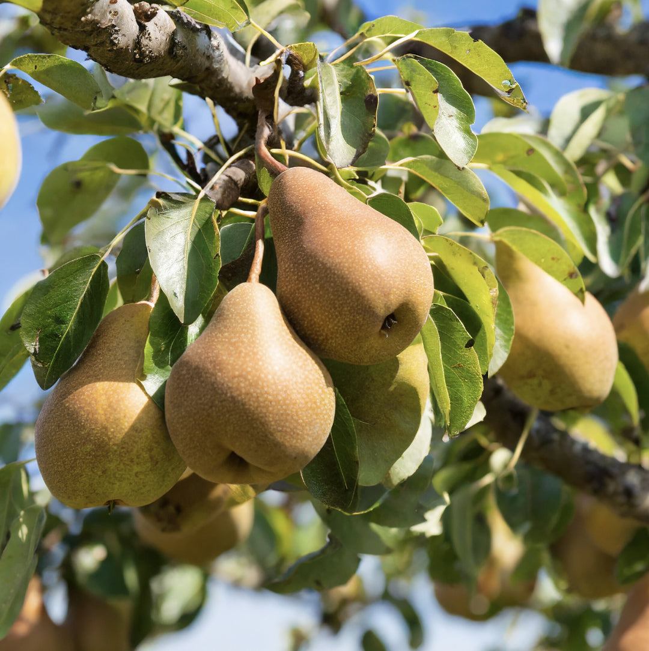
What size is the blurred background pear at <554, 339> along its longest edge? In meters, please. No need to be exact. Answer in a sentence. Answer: In real life, the blurred background pear at <554, 339> is about 0.10 m long.
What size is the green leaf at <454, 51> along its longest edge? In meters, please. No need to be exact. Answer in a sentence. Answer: In real life, the green leaf at <454, 51> is about 0.08 m long.
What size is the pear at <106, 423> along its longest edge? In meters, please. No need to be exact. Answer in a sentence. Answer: In real life, the pear at <106, 423> is about 0.08 m long.
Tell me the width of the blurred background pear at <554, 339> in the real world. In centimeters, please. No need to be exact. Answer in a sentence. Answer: Edge to edge, the blurred background pear at <554, 339> spans 7 cm.
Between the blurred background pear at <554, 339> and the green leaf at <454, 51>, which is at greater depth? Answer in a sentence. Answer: Of the blurred background pear at <554, 339> and the green leaf at <454, 51>, the camera is farther from the blurred background pear.
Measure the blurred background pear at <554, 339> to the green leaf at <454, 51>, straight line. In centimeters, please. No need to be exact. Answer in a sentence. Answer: distance from the blurred background pear at <554, 339> to the green leaf at <454, 51> is roughly 18 cm
